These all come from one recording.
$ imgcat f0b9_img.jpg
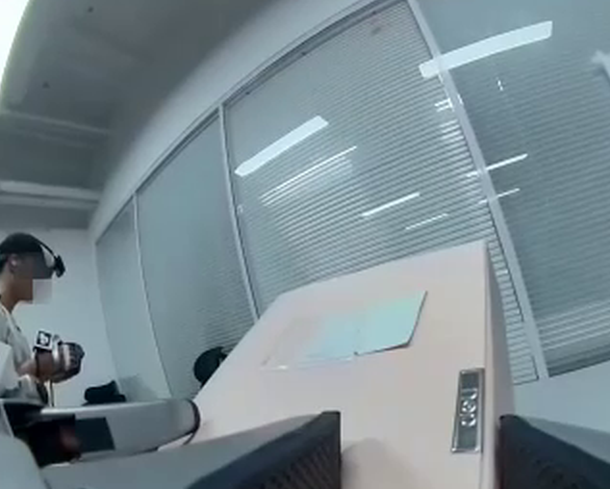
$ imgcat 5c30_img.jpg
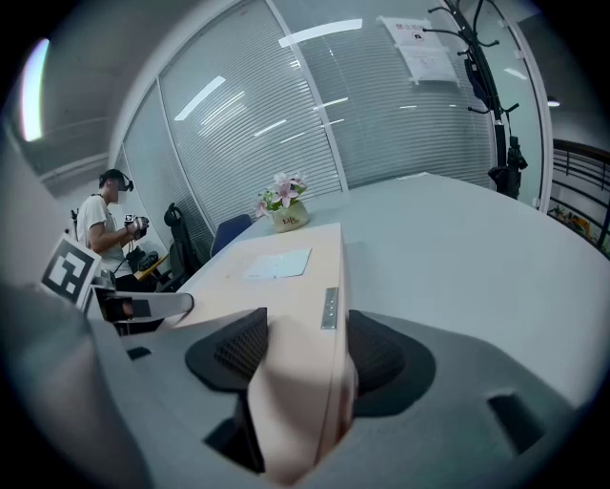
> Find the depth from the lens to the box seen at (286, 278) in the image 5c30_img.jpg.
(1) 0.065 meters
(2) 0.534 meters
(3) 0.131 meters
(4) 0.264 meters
3
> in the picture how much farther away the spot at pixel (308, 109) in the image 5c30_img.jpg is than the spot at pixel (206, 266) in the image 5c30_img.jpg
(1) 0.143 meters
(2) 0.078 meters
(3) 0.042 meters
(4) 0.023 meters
1
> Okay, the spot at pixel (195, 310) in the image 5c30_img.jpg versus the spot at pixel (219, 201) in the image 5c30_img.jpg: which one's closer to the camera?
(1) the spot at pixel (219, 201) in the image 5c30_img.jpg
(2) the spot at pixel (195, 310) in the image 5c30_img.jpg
2
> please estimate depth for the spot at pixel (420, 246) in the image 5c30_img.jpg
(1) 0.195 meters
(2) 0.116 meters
1
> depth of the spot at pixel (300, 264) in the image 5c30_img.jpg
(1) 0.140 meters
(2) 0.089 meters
1
